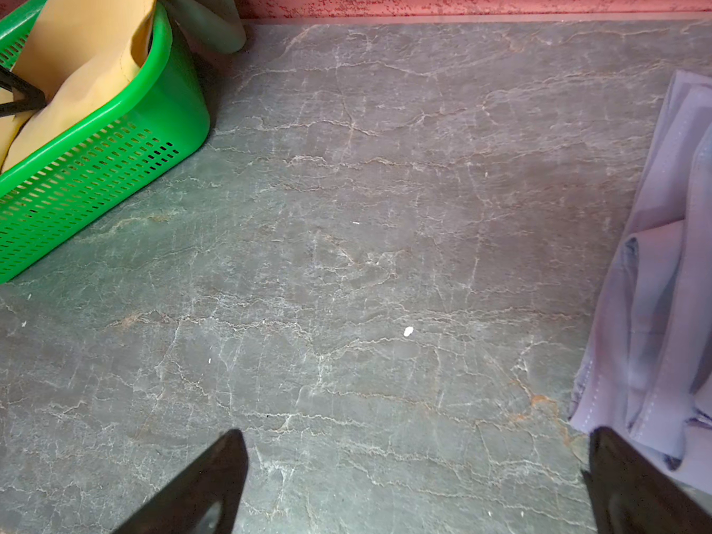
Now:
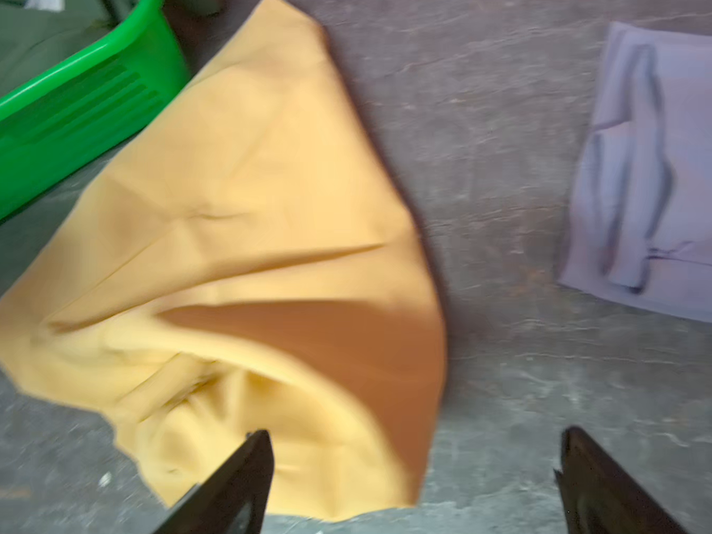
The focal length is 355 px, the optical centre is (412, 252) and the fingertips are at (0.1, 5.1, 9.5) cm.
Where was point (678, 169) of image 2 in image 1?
out of view
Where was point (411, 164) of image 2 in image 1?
[413, 239]
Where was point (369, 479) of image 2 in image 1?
out of view
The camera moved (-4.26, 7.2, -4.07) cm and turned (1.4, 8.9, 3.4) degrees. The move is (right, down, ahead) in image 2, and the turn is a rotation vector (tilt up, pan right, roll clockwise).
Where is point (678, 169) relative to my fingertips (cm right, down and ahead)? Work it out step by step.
In image 1: out of view, so can't triangulate
Estimated depth ~ 23.6 cm
Right of the camera ~ 17.7 cm
Down from the camera ~ -5.1 cm
From the fingertips = (right, down, depth) - fingertips = (17.7, -5.1, 23.6) - (0.1, 5.1, 9.5) = (17.6, -10.2, 14.1) cm
Between the fingers? no
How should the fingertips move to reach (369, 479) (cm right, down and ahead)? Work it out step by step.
In image 1: out of view, so can't triangulate
Estimated depth ~ 16.4 cm
Right of the camera ~ -2.0 cm
Down from the camera ~ 9.8 cm
From the fingertips = (right, down, depth) - fingertips = (-2.0, 9.8, 16.4) - (0.1, 5.1, 9.5) = (-2.1, 4.7, 6.9) cm
Between the fingers? no
